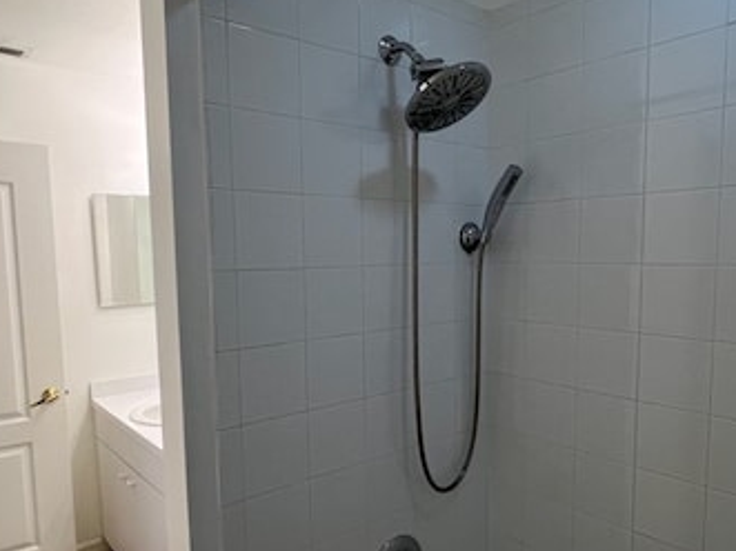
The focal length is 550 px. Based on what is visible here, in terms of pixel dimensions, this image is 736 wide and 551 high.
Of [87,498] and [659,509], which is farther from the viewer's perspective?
[87,498]

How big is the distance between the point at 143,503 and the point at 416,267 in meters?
1.55

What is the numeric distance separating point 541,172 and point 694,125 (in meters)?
0.36

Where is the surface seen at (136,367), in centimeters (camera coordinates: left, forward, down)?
(116, 284, 48)

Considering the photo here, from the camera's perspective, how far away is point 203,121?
3.41ft

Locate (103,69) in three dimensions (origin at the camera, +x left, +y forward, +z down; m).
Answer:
(1.20, 2.64, -0.93)

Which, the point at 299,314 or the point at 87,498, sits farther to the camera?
the point at 87,498

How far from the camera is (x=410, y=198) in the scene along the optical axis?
1348 mm

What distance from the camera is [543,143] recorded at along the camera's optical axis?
1.40m

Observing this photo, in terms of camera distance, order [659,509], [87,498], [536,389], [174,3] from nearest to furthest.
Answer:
[174,3] → [659,509] → [536,389] → [87,498]

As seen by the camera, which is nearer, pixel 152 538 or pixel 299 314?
pixel 299 314

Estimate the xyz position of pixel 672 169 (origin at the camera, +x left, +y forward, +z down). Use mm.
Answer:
(-656, 1167, -223)

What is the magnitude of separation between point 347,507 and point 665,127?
3.63 ft

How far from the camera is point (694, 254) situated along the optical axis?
1.13 m

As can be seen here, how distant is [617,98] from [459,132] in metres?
0.39

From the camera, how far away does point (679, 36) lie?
45.6 inches

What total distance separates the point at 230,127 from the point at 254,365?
462 millimetres

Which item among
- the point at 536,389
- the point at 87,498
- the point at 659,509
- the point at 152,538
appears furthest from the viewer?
the point at 87,498

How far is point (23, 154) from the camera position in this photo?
236cm

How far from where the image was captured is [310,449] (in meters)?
1.20

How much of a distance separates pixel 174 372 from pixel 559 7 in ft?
4.00

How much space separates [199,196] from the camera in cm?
103

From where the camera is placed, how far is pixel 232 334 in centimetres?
109
